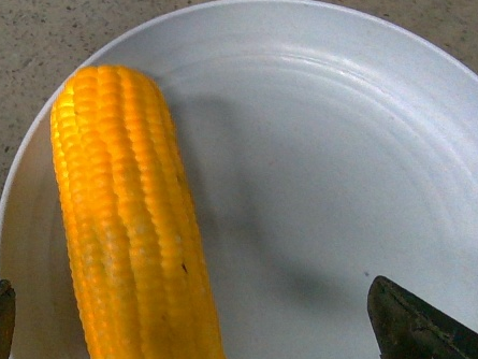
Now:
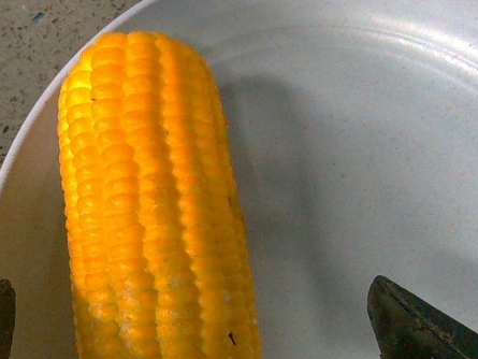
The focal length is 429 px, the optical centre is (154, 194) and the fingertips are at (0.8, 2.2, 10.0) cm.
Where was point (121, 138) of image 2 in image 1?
[98, 136]
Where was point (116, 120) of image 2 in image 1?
[93, 125]
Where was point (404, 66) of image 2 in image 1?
[310, 80]
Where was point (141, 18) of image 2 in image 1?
[107, 56]
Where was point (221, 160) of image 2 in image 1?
[171, 151]
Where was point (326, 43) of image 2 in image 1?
[250, 67]
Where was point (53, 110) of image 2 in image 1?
[46, 127]
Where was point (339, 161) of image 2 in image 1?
[267, 153]
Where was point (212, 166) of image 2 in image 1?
[164, 154]
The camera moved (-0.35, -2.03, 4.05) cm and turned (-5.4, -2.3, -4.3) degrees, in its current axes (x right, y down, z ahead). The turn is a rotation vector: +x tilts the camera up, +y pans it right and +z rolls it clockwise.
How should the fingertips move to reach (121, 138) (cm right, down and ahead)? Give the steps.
Match in image 1: (98, 136)
Lens distortion: small
Corrected for the turn = (98, 136) rotated by (5.4, 2.3, 4.3) degrees = (121, 91)
Shift in y = 91 − 138 = -47 px
Pixels from centre = 91 − 194 = -103 px
Depth = (focal length × move down − pixels from centre × move ahead) / shift = (429 × (-2.03) − (-103) × 4.05) / (-47) = (-870.87 − (-417.15)) / (-47) = -453.72 / (-47) = 9.7 cm
Right of the camera = (x − centre x) × depth / focal length = (121 − 154) × 9.7 / 429 = -0.7 cm
Down from the camera = (y − centre y) × depth / focal length = (138 − 194) × 9.7 / 429 = -1.3 cm
From the fingertips = (right, down, depth) − fingertips = (-0.7, -1.3, 9.7) − (0.8, 2.2, 10.0) = (-1.5, -3.5, -0.3) cm
Is that point where the fingertips would close? no
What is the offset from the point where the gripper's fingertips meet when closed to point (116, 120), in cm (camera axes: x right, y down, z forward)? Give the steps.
Match in image 1: (93, 125)
Lens distortion: small
Corrected for the turn = (93, 125) rotated by (5.4, 2.3, 4.3) degrees = (116, 79)
Shift in y = 79 − 120 = -41 px
Pixels from centre = 79 − 194 = -115 px
Depth = (focal length × move down − pixels from centre × move ahead) / shift = (429 × (-2.03) − (-115) × 4.05) / (-41) = (-870.87 − (-465.75)) / (-41) = -405.12 / (-41) = 9.9 cm
Right of the camera = (x − centre x) × depth / focal length = (116 − 154) × 9.9 / 429 = -0.9 cm
Down from the camera = (y − centre y) × depth / focal length = (120 − 194) × 9.9 / 429 = -1.7 cm
From the fingertips = (right, down, depth) − fingertips = (-0.9, -1.7, 9.9) − (0.8, 2.2, 10.0) = (-1.7, -3.9, -0.1) cm
Is that point where the fingertips would close? no
